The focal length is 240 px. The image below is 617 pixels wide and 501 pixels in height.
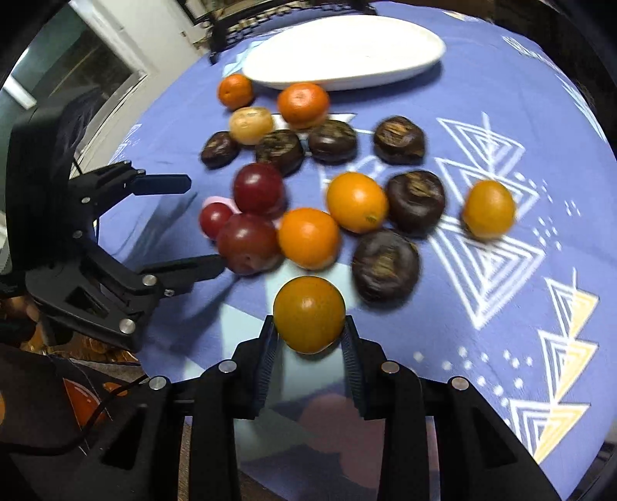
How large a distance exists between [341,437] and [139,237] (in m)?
0.264

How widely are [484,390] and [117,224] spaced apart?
1.336ft

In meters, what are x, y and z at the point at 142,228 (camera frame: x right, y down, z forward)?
(-0.188, -0.038, 0.216)

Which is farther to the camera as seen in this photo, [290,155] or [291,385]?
[290,155]

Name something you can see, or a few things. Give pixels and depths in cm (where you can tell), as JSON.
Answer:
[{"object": "window", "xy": [69, 77]}, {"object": "yellow-orange fruit", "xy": [309, 313], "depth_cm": 10.2}]

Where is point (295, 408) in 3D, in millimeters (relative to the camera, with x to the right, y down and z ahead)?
(-8, 84, 118)

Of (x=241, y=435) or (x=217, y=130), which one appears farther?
(x=217, y=130)

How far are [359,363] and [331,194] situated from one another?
0.091m

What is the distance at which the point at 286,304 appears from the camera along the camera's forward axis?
0.107 metres

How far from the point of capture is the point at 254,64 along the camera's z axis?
229 mm

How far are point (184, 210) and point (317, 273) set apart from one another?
5.84 inches

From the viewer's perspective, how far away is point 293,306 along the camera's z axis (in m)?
0.105

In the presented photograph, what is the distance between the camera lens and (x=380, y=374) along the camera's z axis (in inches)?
2.90

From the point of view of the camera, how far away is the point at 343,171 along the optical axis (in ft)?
0.545

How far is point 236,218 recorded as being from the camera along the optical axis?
0.456ft

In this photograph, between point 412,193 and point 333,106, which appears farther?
point 333,106

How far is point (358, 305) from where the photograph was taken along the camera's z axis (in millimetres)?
132

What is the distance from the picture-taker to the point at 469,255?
4.82 inches
